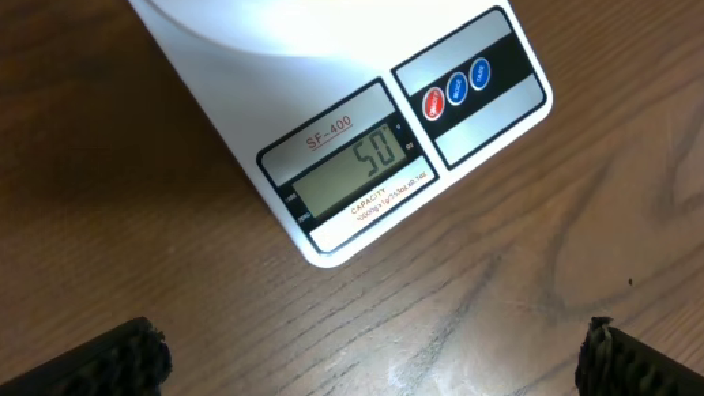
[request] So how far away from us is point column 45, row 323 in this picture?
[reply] around 19.2 cm
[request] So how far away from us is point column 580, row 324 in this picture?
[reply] around 23.3 cm
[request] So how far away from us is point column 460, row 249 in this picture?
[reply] around 22.4 cm
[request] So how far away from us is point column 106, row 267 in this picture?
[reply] around 19.7 cm
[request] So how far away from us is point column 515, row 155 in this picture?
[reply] around 23.1 cm
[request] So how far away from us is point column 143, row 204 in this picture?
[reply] around 20.0 cm
